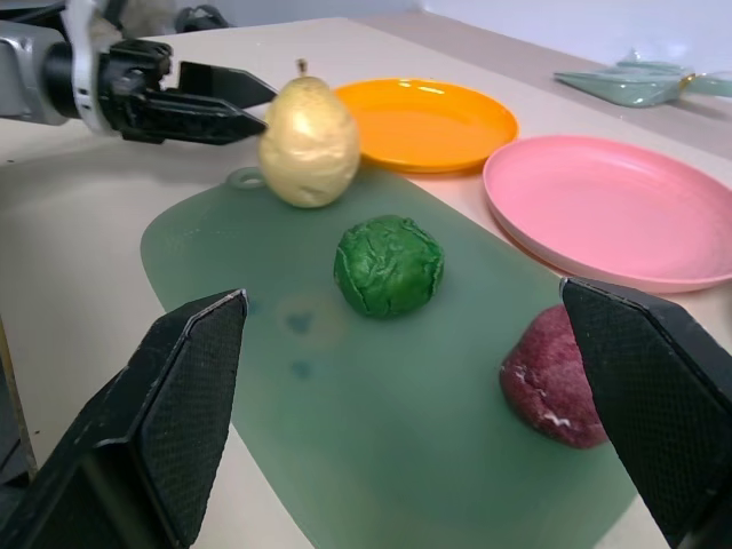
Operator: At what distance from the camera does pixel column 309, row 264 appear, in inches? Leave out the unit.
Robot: 11.3
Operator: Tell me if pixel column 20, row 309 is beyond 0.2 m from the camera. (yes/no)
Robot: yes
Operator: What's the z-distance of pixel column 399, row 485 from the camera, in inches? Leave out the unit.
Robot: 7.3
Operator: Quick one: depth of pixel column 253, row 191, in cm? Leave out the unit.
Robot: 34.9
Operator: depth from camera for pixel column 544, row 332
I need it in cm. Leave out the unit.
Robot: 19.0
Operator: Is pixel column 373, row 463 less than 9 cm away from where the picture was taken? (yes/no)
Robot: no
